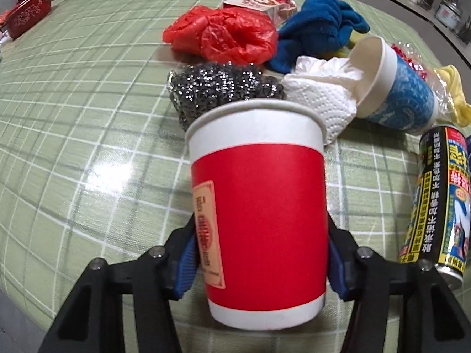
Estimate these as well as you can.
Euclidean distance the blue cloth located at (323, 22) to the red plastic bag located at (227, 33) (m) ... 0.090
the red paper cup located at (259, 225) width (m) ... 0.058
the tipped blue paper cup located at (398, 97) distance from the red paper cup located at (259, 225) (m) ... 0.143
